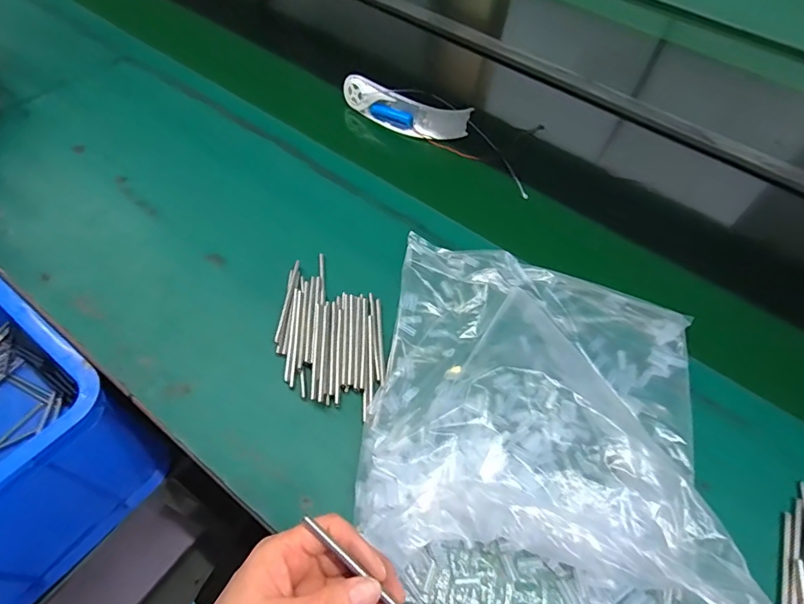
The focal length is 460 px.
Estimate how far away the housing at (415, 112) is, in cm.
69.8
